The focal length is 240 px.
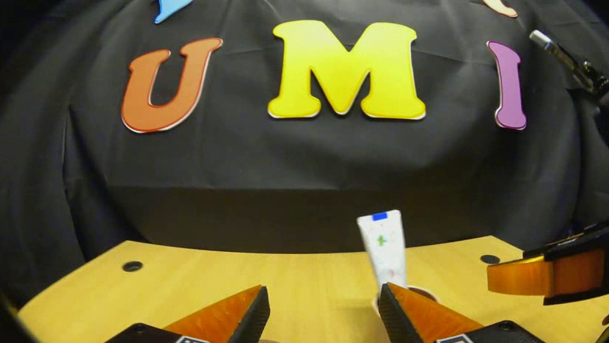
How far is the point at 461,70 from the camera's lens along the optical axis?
1.410 ft

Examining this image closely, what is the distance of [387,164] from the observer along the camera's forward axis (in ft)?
1.440

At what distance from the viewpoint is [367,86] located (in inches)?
17.67

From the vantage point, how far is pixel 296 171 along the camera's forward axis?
44.9cm

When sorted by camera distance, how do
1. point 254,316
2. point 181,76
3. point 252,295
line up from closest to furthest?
point 254,316 → point 252,295 → point 181,76

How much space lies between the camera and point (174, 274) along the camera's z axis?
334 millimetres

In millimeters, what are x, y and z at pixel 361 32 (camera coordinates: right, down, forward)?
(121, -376, 446)

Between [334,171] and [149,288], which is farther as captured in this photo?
[334,171]

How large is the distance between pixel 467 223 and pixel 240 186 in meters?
0.525

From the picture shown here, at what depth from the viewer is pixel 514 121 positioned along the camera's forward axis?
0.412 meters

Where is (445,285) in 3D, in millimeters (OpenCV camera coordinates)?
(225, 207, 283)

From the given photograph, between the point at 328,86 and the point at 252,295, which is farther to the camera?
the point at 328,86

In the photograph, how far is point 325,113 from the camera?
0.461 meters

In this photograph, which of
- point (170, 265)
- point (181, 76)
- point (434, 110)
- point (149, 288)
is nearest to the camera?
point (149, 288)

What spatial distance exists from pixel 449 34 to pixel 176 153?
0.766m

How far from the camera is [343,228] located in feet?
1.453

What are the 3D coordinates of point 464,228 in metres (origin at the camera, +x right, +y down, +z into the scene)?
(0.380, 0.149, 0.442)

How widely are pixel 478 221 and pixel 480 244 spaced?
0.228 feet

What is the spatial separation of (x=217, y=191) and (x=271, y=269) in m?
0.203

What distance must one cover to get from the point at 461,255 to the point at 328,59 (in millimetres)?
557

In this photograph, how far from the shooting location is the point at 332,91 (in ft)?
1.492

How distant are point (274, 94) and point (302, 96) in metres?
0.064

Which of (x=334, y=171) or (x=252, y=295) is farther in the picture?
(x=334, y=171)
